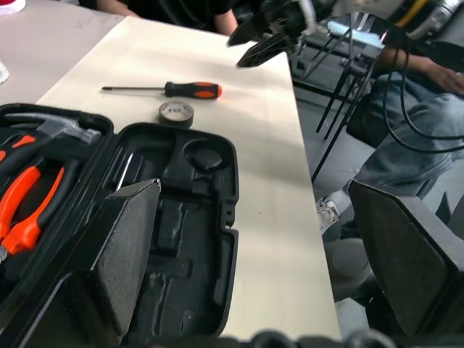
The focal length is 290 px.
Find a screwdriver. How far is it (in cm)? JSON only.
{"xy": [193, 90], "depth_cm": 44.7}
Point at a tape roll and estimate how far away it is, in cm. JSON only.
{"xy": [176, 114], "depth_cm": 39.7}
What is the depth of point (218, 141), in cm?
35.7
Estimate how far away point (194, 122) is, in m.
0.411
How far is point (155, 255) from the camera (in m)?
0.248
